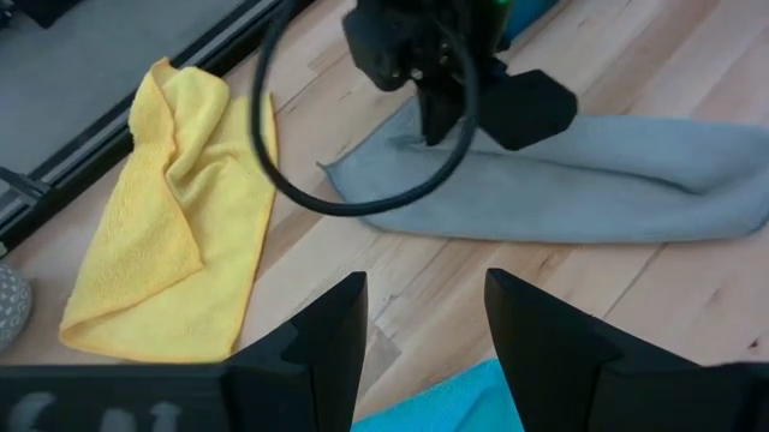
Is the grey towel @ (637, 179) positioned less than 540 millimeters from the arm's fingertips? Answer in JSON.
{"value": true}

